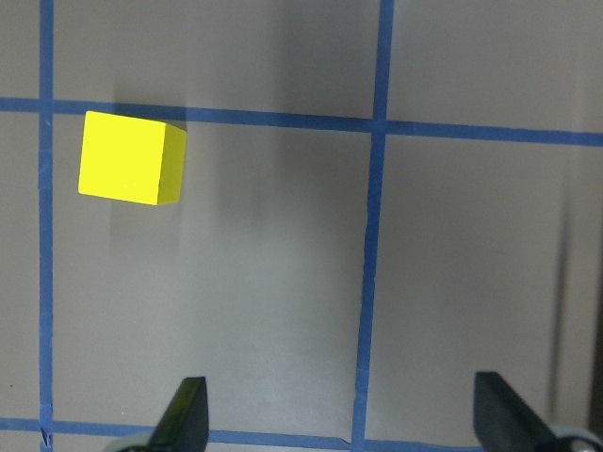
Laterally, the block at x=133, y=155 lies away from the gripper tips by 11.8 cm left.
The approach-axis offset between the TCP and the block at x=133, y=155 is 11.6 cm.
